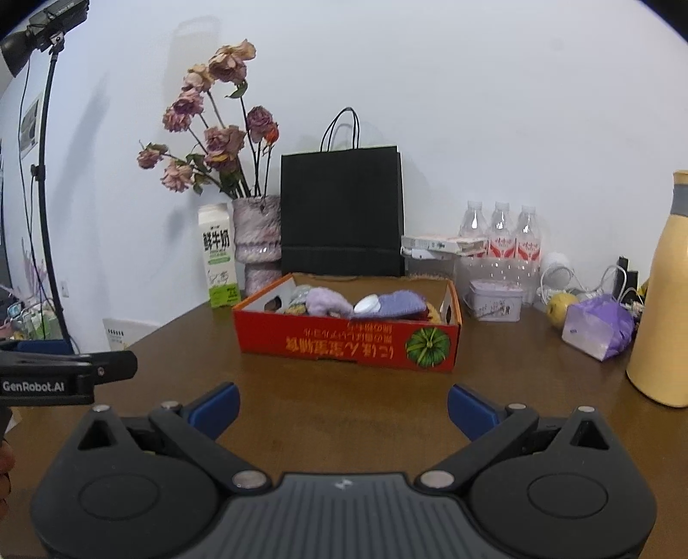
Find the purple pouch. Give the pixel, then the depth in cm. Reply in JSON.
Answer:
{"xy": [600, 329], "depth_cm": 38.6}

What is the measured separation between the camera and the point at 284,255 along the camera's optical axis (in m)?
0.670

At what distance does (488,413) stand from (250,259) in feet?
2.120

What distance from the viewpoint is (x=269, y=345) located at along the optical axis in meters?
0.461

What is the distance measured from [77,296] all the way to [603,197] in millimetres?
1984

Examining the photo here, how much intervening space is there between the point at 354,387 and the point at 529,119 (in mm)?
665

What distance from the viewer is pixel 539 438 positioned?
0.074 metres

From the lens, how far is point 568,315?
0.444 m

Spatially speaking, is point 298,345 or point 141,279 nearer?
point 298,345

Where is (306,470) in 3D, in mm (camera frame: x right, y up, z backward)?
(-35, -142, -259)

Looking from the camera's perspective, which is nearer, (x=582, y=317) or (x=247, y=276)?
(x=582, y=317)

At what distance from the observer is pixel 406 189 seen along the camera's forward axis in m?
0.662

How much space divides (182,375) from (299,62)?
2.428ft

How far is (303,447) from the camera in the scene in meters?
0.289

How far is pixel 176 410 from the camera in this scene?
0.085 m

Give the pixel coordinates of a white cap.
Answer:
(368,306)

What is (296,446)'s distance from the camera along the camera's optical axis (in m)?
0.289

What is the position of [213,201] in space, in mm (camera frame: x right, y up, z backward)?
(-360, 300, -790)
